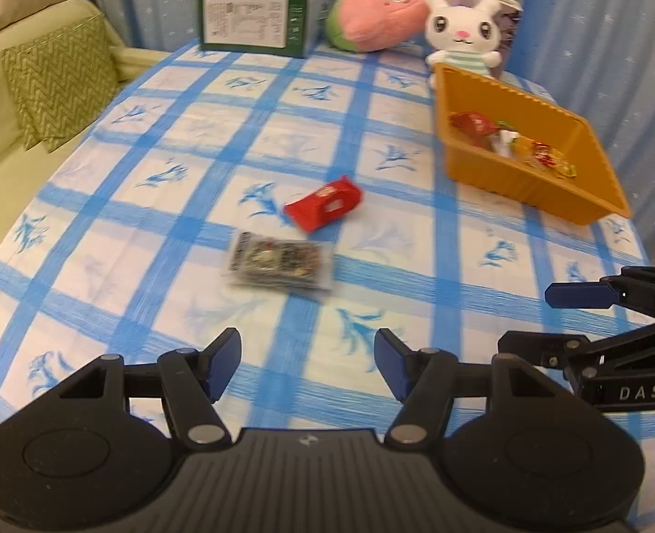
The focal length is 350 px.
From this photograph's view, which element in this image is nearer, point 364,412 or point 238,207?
point 364,412

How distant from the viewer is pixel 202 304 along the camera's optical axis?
10.08 inches

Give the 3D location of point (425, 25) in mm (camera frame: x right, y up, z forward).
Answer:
(187, 434, 500)

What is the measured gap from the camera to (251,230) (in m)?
0.302

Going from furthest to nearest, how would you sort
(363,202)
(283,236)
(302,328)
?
(363,202)
(283,236)
(302,328)

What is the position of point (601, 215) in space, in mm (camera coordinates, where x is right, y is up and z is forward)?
(340, 57, 324)

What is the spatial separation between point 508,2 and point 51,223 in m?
0.753

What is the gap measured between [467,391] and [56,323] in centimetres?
30.0

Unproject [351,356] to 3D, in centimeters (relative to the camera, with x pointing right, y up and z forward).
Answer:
(1.8, -6.5, 24.8)

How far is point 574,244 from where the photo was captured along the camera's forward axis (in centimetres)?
34.4

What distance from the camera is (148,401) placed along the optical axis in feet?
0.663

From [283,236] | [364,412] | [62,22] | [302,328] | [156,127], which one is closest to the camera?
[364,412]

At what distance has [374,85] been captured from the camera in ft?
1.588

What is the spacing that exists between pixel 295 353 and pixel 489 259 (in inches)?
8.15

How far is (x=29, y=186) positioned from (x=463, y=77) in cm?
114.1

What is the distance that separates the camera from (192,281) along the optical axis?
10.46 inches

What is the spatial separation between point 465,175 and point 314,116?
0.202 meters

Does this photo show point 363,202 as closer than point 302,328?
No

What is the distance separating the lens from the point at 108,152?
1.126 ft

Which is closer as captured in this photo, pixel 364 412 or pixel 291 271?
pixel 364 412

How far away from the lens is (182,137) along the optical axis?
1.209ft

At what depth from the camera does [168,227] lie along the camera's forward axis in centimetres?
29.3

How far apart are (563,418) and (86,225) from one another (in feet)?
1.229
